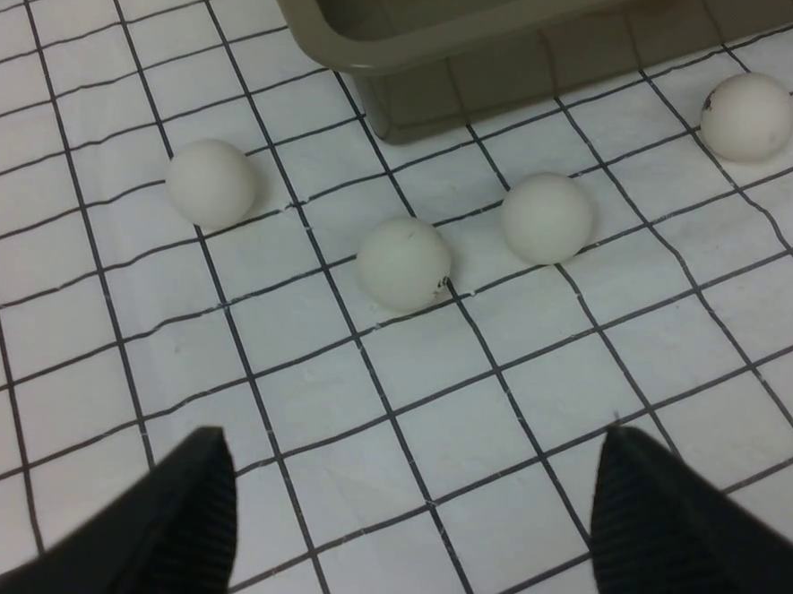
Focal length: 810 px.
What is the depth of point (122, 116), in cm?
42.5
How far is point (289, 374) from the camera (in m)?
0.343
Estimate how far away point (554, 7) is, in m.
0.321
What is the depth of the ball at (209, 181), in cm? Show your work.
True size ≈ 4.0 cm
Edges: (181, 149), (241, 217)
Size in the image = √((241 - 181)² + (217 - 149)²) = 91 px
Depth = focal length × true size / size in the image = 810 × 4.0 / 91 = 35.6 cm
